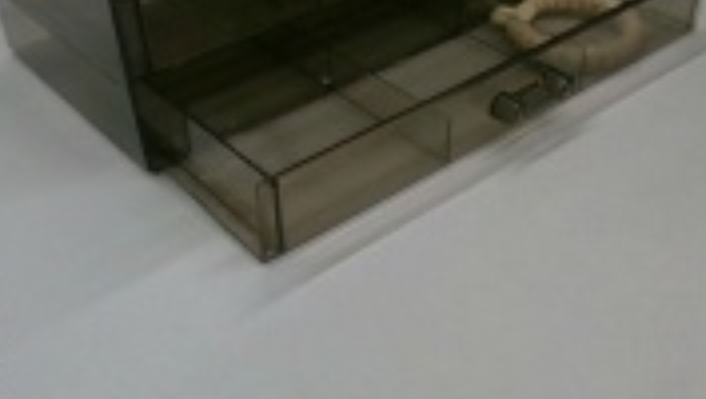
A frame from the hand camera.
[request] In this image, is the surface at (341, 17) over 600 millimetres away from the camera? True or false?
[reply] false
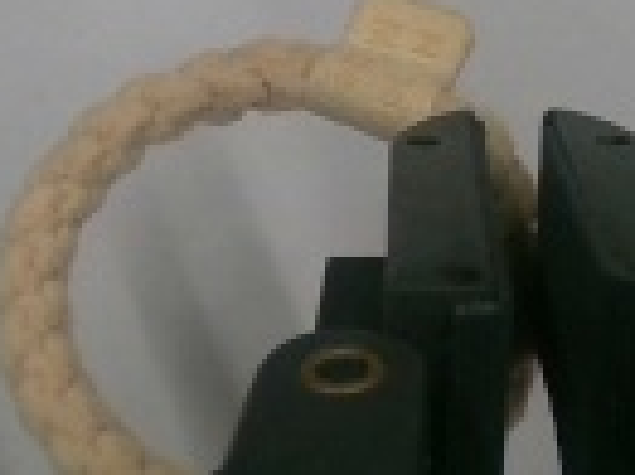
[request] In this image, is the surface at (278, 317) over 300 millimetres away from the camera? True or false?
[reply] false
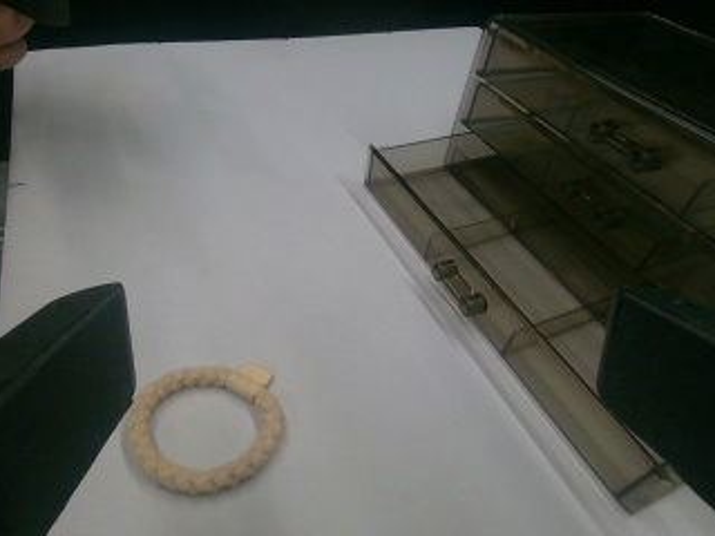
[request] In this image, is the surface at (30, 208) over 100 millimetres away from the camera? True or false?
[reply] true
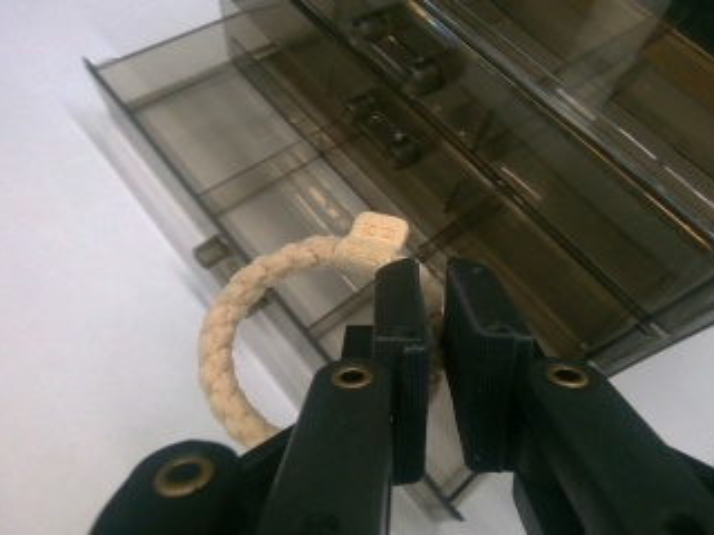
[request] In this image, is the surface at (233, 139) over 150 millimetres away from the camera? True or false?
[reply] true
